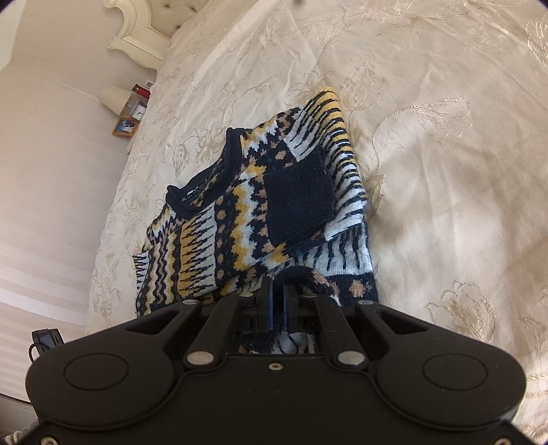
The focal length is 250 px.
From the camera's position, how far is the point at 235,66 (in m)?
0.432

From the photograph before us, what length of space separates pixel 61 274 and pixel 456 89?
1615 mm

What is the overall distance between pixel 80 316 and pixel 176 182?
121.2cm

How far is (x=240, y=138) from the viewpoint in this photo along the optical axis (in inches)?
12.11

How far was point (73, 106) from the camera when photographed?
4.174 feet

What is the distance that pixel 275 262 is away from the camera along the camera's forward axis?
0.693ft

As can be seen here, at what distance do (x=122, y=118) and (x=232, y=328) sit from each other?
201.2 cm

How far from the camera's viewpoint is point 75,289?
1.040m

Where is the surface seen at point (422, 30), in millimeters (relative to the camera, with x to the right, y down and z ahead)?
(140, -188, 162)

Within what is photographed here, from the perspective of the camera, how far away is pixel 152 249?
0.414 meters

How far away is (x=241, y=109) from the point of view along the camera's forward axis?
0.344 meters

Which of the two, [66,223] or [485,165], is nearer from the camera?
[485,165]

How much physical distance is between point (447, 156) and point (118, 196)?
0.896 meters

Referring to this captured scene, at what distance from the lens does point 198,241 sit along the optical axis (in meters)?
0.306

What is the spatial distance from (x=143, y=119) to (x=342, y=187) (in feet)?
3.500

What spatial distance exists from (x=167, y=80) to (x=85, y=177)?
91.1 cm

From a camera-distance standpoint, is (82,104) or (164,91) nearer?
(164,91)

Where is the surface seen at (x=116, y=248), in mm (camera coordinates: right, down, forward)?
(-429, 63, 579)

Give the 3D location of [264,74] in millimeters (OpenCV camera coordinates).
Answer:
(-20, -226, 336)

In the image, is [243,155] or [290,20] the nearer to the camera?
[243,155]

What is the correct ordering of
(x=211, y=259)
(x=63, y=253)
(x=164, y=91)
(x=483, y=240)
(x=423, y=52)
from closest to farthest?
(x=483, y=240) → (x=423, y=52) → (x=211, y=259) → (x=164, y=91) → (x=63, y=253)

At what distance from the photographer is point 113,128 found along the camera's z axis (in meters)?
1.527

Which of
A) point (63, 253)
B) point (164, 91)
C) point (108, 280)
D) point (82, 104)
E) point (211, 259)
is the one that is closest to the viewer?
point (211, 259)
